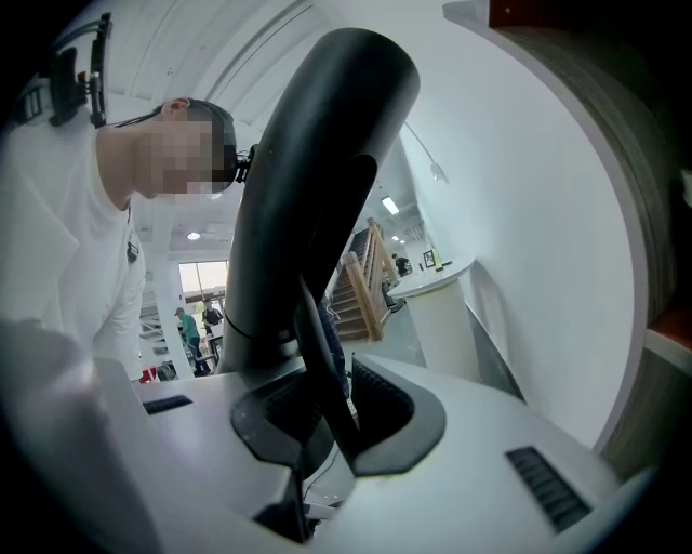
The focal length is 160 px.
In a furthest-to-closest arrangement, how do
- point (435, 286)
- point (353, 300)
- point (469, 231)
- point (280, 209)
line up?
point (353, 300) → point (469, 231) → point (435, 286) → point (280, 209)

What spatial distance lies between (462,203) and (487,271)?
409 mm

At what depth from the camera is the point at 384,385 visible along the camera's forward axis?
2.81 inches

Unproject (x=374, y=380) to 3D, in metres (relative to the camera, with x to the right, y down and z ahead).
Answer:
(0.015, 0.055, 0.077)

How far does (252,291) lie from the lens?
0.08 m

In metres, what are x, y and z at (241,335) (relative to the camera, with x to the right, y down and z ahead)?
(-0.067, 0.038, 0.090)

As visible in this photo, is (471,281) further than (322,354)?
Yes

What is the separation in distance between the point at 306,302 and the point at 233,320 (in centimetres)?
5.3

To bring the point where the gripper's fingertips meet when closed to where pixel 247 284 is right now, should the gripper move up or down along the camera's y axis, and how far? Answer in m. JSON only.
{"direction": "up", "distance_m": 0.049}

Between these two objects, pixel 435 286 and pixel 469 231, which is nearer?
pixel 435 286

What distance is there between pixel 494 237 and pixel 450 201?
1.911 ft

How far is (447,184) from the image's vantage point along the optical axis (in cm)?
86.8

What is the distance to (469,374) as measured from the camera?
641 mm

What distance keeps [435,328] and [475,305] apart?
104.3cm

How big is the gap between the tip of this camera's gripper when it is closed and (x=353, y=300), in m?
2.29

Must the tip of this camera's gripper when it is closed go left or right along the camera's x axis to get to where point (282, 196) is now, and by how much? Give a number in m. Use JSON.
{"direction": "left", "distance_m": 0.024}

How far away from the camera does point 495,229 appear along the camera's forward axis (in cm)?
49.8

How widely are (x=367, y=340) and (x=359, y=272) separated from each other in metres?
1.03

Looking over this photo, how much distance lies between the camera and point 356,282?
229.6cm

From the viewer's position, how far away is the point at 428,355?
772 millimetres

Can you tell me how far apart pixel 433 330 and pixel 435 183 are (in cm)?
117.1

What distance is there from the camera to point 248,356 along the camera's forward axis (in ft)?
0.30

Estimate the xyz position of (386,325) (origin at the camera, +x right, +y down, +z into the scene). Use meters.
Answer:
(0.723, 0.874, 2.819)

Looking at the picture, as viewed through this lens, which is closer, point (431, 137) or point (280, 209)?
point (280, 209)

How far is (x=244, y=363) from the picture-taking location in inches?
3.60

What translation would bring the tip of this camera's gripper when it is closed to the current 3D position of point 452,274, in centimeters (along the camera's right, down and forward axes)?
(44.6, -6.3, 49.8)

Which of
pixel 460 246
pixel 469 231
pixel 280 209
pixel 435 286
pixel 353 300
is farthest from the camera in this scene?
pixel 353 300
